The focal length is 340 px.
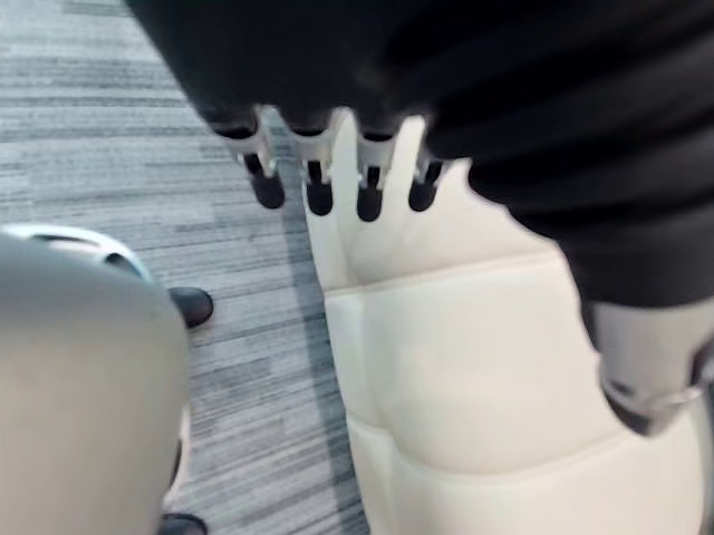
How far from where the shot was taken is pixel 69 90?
1.632 ft

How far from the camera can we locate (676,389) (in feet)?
0.282

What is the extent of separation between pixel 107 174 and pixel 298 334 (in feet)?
1.247

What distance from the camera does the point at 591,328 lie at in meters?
0.090

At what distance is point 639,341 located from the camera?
0.264ft

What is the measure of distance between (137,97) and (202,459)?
1.883 ft

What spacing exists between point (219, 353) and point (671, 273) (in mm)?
575

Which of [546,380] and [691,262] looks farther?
[546,380]

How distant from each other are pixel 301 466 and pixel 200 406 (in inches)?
7.82

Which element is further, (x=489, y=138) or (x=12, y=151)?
(x=12, y=151)

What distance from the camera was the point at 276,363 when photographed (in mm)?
574

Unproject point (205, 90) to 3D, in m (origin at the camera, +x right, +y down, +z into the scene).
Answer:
(-0.034, -0.040, 0.072)

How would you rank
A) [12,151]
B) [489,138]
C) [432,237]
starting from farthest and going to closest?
[12,151] → [432,237] → [489,138]

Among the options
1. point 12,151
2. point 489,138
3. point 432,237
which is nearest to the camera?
point 489,138

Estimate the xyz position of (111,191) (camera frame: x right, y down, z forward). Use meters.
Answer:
(-0.382, -0.130, 0.507)

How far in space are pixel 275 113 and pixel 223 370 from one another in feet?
1.486

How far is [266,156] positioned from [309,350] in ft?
1.660

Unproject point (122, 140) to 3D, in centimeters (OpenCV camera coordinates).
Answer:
(-37.3, -20.9, 51.7)

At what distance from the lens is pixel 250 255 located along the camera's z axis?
0.572m

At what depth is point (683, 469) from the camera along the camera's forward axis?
1.080 ft

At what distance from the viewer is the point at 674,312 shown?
2.83 inches

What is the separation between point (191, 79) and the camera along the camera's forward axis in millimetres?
70

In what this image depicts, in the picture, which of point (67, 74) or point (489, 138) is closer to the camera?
point (489, 138)
